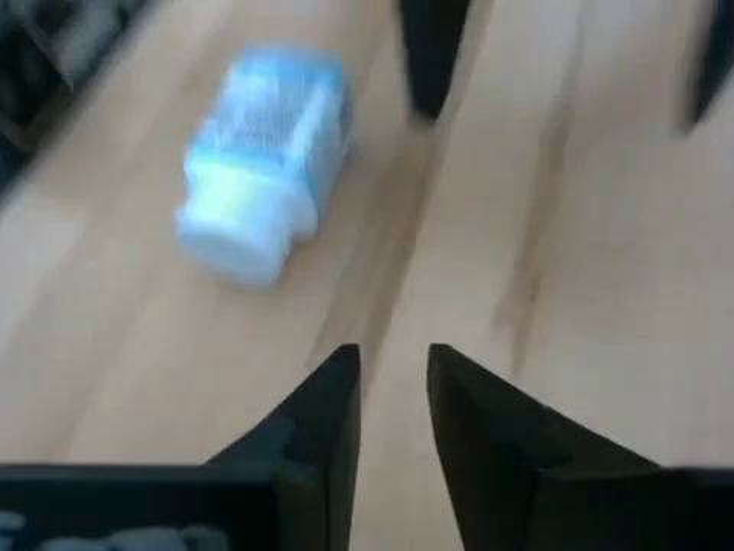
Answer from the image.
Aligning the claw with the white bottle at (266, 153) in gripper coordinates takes 0.038 m left and 0.036 m up.
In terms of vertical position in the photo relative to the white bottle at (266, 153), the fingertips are further down.
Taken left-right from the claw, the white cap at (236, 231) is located 0.047 m left.
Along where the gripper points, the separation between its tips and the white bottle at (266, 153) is 0.082 m.
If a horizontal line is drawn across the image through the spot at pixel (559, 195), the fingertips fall below it.
